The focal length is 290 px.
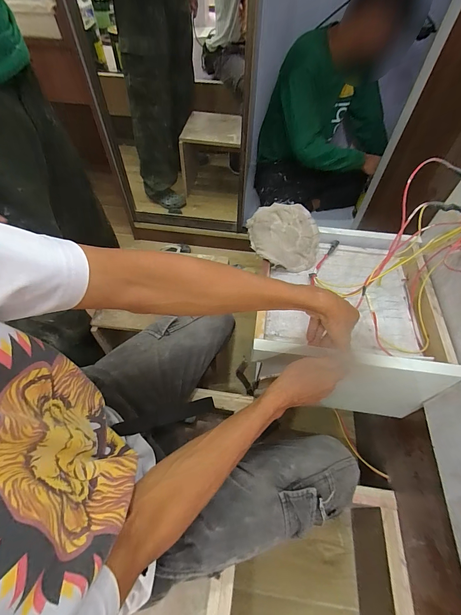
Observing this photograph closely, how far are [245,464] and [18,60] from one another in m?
0.708

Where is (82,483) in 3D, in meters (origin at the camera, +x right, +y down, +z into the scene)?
(-0.148, 0.175, 0.289)

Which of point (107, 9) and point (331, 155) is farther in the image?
point (107, 9)

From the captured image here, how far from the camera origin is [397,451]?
28.69 inches

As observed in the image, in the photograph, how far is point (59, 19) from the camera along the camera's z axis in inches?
31.18

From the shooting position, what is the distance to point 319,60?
1.108m

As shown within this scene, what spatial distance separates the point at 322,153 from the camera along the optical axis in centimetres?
115.5

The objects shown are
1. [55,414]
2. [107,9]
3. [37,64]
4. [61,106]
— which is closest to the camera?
[55,414]

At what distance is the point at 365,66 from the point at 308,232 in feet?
3.211

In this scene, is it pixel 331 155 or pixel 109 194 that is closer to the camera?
pixel 331 155

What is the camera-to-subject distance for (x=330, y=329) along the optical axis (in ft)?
1.435

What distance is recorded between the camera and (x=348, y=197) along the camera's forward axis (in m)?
1.407

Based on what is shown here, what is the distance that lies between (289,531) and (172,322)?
0.395 meters

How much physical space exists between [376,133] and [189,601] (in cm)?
178.1

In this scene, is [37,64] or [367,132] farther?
[367,132]

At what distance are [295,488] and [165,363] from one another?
29.7 cm

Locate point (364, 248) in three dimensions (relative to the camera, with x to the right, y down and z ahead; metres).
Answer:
(0.321, -0.140, 0.698)

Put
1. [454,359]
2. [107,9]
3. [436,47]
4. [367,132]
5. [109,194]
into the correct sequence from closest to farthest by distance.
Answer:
[454,359]
[436,47]
[367,132]
[109,194]
[107,9]

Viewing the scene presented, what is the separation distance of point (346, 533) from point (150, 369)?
2.413 ft

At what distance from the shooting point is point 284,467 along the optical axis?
0.452m

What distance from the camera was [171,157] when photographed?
146.3cm

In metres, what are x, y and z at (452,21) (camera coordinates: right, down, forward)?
(0.577, -0.743, 0.756)

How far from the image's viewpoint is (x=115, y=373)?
0.516m
